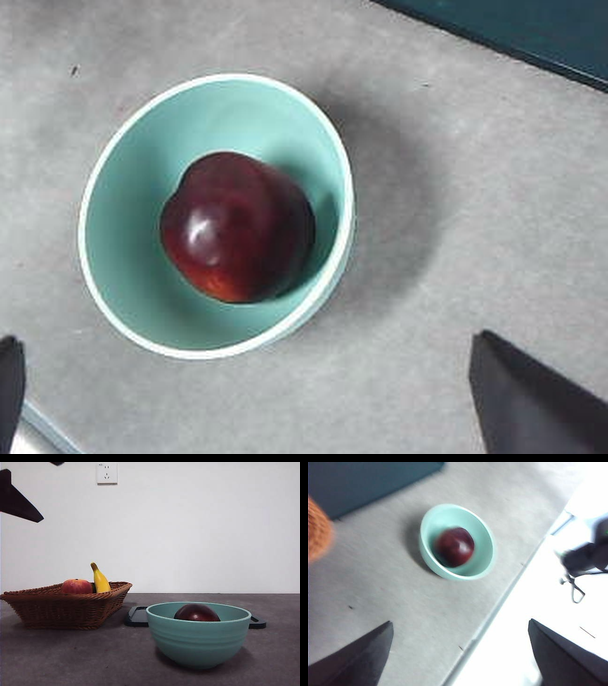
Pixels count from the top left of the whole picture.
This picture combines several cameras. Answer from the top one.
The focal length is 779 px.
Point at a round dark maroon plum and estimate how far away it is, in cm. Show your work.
Position in the image: (234, 228)
Opposite edges: (169, 198), (304, 260)
Size in pixels = sqrt((304 - 169)**2 + (260 - 198)**2) = 149 px
True size ~ 6.2 cm
Distance = focal length * true size / size in pixels = 779 * 6.2 / 149 = 32.4 cm
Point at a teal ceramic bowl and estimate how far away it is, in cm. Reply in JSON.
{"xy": [134, 280], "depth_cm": 33.5}
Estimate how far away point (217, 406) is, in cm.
34.3
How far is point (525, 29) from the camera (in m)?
0.344
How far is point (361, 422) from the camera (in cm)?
31.8
